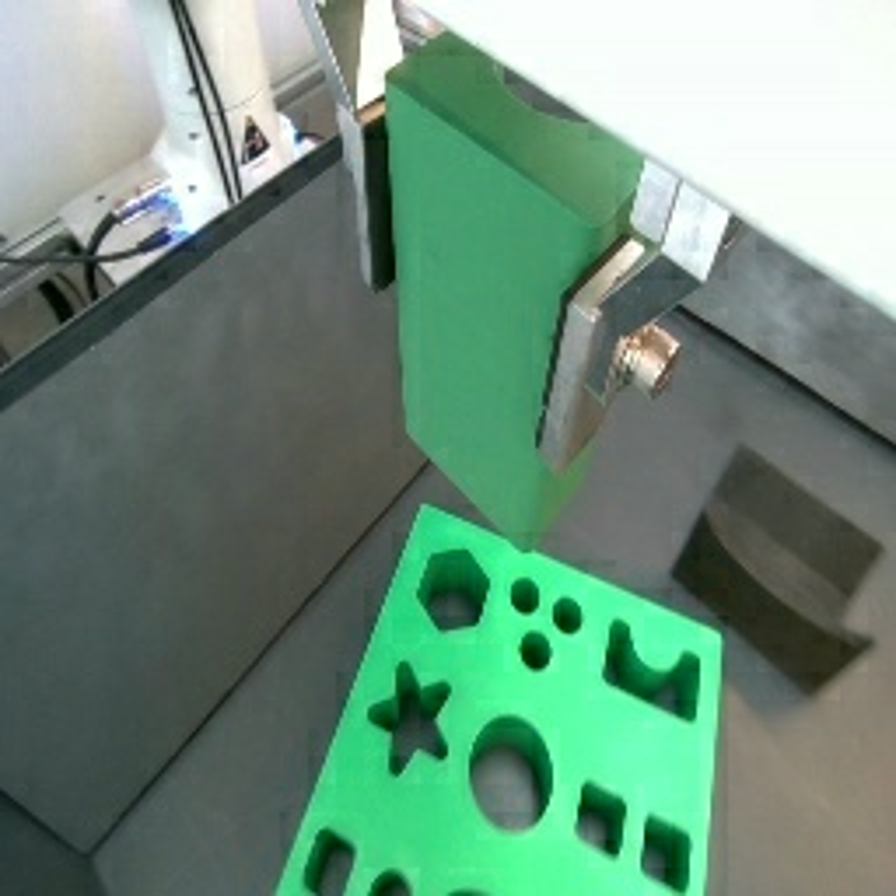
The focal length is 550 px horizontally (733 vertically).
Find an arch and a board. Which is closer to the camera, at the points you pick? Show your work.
Arch: at (477, 299), depth ≈ 14.9 cm
Board: at (526, 719), depth ≈ 35.7 cm
Comparison: 14.9 < 35.7
Closer: arch
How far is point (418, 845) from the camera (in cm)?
32.5
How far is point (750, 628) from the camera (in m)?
0.421
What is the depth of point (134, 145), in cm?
74.7
